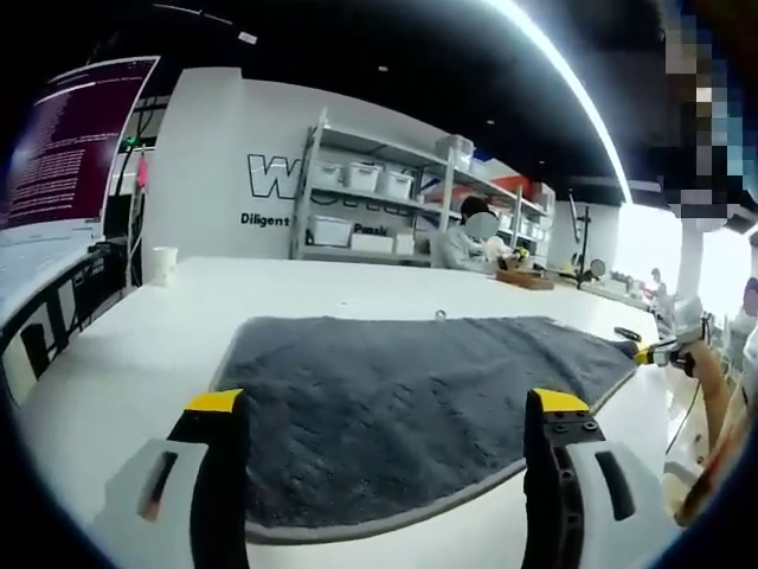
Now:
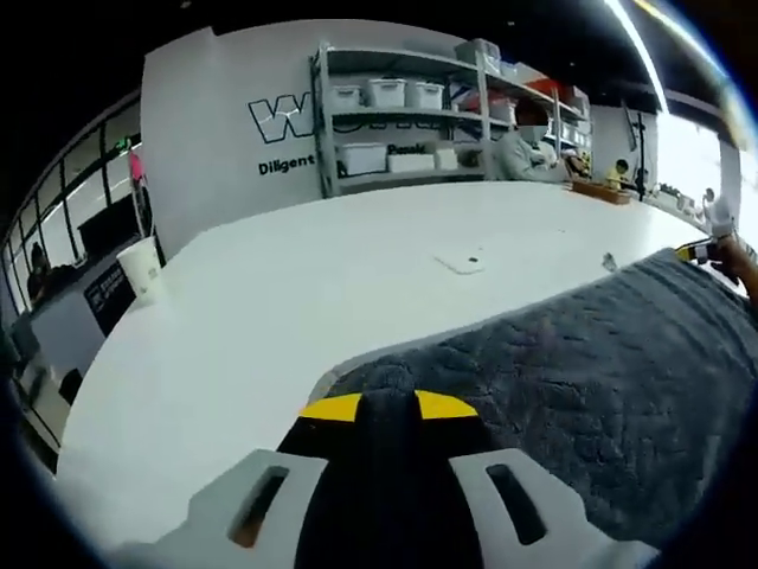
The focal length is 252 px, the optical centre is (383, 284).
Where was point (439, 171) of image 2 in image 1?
[395, 254]
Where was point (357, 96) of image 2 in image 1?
[337, 174]
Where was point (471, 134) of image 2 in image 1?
[433, 224]
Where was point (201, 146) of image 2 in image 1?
[200, 179]
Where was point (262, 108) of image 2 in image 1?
[258, 162]
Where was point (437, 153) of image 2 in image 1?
[397, 237]
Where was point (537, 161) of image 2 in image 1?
[475, 253]
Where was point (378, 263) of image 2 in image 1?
[297, 296]
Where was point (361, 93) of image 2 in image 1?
[342, 171]
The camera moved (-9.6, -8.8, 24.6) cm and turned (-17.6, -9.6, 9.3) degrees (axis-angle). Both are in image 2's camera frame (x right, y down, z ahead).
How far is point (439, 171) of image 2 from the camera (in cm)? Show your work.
In image 1: (395, 254)
Lens distortion: too large to triangulate
Estimated depth ≈ 214.4 cm
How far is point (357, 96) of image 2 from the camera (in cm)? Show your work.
In image 1: (337, 174)
Lens distortion: too large to triangulate
Estimated depth ≈ 159.0 cm
